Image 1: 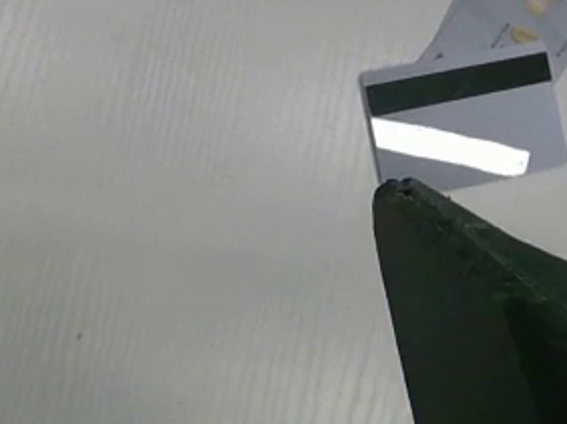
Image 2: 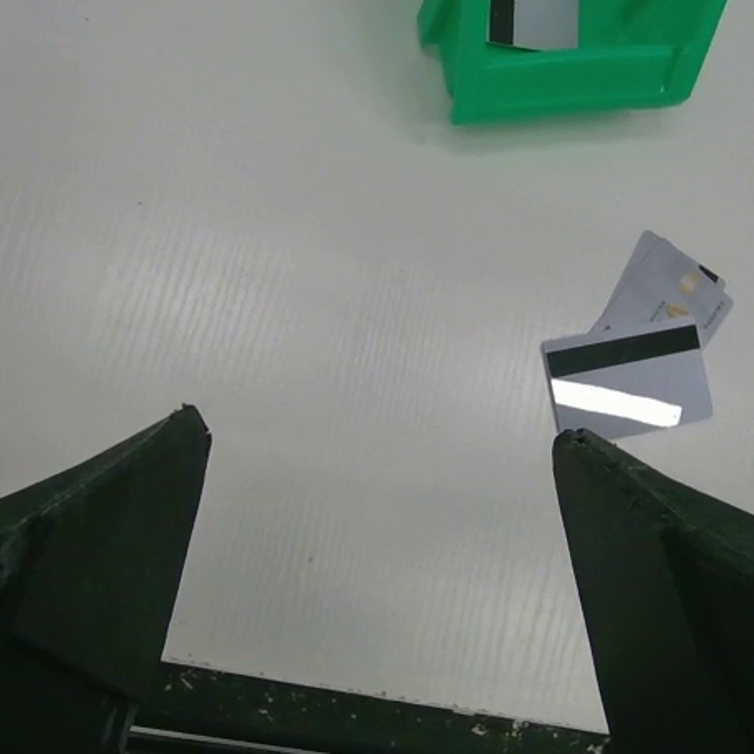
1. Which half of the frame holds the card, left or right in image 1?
right
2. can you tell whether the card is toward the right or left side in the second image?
right
